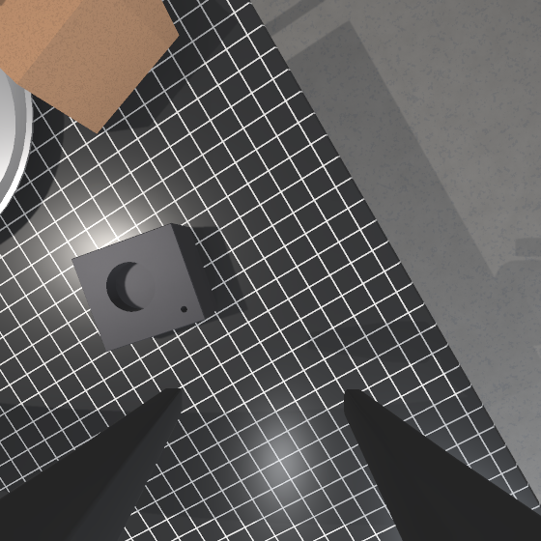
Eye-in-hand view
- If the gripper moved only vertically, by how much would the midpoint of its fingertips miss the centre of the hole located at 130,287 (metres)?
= 0.098
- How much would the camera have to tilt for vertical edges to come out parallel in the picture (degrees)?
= 85
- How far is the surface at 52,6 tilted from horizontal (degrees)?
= 0
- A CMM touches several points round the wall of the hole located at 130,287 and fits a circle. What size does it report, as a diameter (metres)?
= 0.032
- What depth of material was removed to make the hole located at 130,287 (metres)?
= 0.010
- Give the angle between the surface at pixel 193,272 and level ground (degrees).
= 89
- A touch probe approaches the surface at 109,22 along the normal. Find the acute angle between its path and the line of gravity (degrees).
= 90
